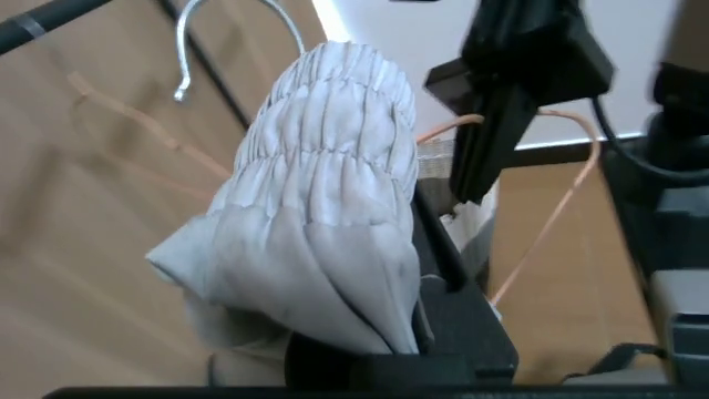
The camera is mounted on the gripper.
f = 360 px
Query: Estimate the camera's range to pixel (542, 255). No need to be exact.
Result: 117 centimetres.
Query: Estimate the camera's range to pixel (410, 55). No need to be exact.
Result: 130 centimetres.
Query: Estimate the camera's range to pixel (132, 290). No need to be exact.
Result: 58 centimetres.
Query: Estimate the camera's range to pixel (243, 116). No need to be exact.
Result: 81 centimetres.
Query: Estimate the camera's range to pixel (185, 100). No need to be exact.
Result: 68 centimetres.
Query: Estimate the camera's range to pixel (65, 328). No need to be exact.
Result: 50 centimetres.
